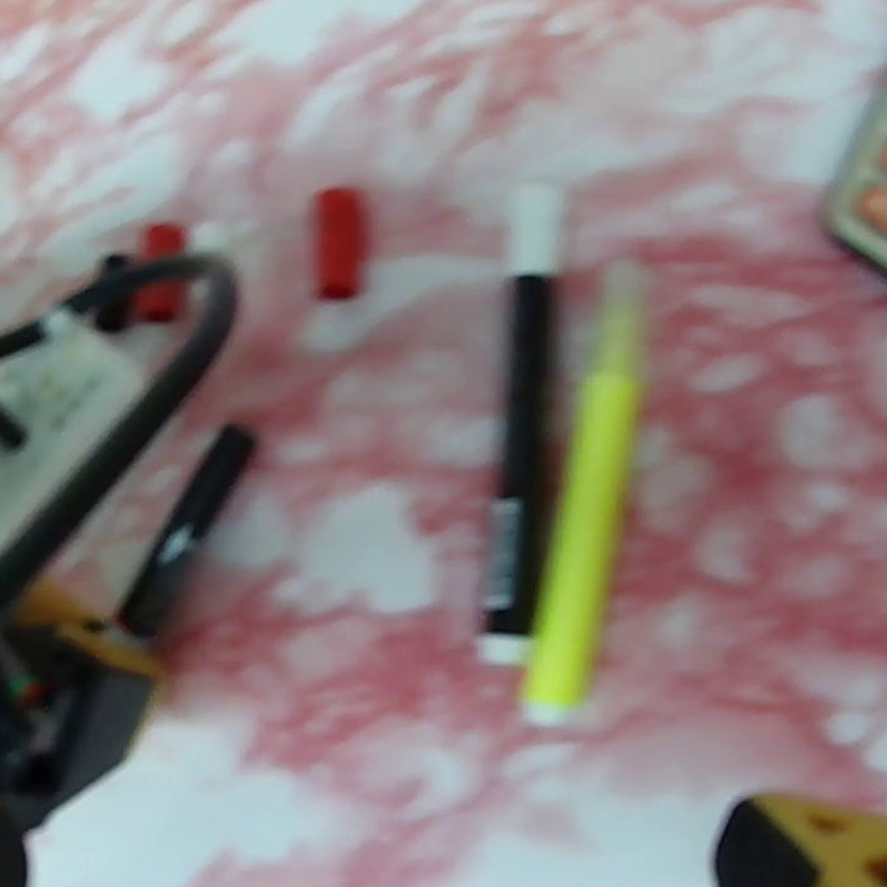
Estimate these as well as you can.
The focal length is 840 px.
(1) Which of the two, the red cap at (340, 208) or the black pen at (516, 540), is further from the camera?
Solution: red cap
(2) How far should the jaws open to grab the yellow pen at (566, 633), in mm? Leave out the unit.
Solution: 18
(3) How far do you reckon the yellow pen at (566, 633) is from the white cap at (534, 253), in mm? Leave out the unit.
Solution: 112
